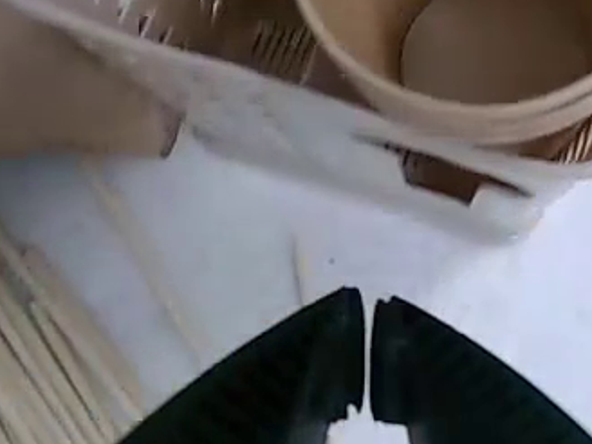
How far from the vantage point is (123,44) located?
0.647 feet

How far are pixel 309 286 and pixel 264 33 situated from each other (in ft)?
0.331

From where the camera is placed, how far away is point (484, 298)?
31.0 cm

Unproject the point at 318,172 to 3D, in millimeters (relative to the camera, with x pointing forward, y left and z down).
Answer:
(322, -9, -19)

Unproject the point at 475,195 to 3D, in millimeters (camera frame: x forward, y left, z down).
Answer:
(248, -55, -8)

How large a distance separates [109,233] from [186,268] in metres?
0.035

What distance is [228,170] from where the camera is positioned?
0.334 meters

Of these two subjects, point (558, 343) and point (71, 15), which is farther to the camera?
point (558, 343)

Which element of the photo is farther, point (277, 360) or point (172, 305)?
point (172, 305)

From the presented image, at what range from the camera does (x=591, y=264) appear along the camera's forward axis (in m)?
0.305

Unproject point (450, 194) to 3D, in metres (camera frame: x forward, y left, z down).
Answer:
(0.270, -0.051, -0.009)

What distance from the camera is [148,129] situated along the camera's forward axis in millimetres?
302

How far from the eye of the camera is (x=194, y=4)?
28.1cm

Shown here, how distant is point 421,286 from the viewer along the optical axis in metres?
0.315

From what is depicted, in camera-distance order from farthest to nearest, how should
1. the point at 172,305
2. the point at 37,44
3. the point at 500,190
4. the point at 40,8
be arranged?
the point at 172,305 > the point at 37,44 > the point at 500,190 > the point at 40,8

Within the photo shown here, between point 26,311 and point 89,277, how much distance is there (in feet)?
0.092

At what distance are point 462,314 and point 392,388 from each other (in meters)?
0.189

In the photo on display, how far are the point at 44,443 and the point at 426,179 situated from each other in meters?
0.181

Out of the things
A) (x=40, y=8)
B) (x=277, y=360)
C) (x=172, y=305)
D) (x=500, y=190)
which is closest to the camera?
(x=277, y=360)

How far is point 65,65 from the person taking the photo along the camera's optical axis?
28.1cm

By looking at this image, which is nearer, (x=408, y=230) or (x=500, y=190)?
(x=500, y=190)

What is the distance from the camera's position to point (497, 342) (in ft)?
1.009

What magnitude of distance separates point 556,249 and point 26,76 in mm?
198
